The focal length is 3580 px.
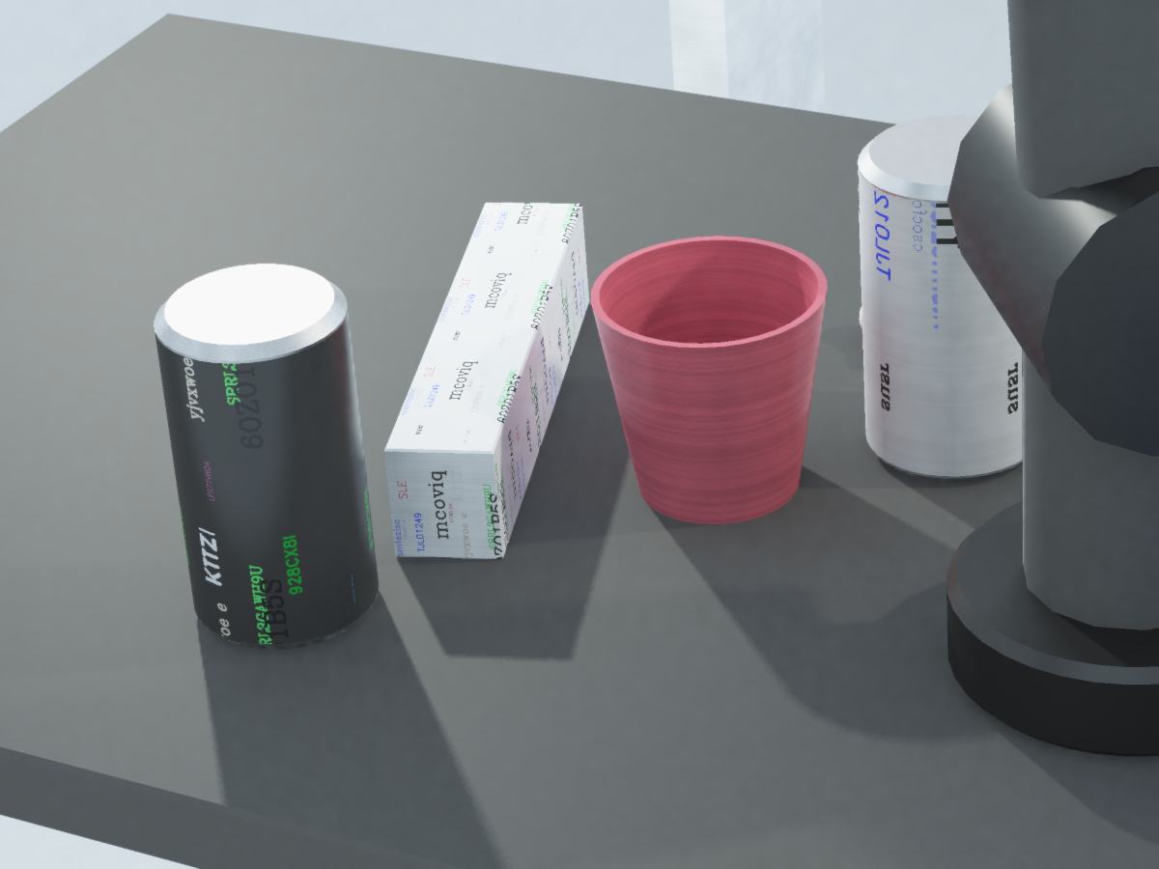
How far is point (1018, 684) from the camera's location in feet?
3.830

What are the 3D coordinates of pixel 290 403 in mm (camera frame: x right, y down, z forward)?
(-97, -11, 1204)

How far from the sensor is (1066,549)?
1164 mm

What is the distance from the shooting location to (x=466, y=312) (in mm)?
1366

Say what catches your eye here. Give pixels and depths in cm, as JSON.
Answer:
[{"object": "box", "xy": [488, 383], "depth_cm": 131.6}]

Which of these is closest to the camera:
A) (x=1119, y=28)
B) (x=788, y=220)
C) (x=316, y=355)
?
(x=1119, y=28)

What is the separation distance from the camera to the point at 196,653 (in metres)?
1.257

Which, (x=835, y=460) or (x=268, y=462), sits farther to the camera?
(x=835, y=460)

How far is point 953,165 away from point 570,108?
0.381 metres

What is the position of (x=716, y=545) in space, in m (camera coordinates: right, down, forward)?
(0.049, 0.040, 1.295)

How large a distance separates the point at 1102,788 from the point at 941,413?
19.7 centimetres

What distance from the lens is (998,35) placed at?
374.9 centimetres

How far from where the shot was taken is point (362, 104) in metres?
1.645

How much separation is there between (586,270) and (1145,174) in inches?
16.18

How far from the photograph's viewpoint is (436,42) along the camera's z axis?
3.829 meters

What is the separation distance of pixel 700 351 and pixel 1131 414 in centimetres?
19.9

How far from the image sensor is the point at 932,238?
49.94 inches

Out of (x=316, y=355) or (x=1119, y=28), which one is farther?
(x=316, y=355)
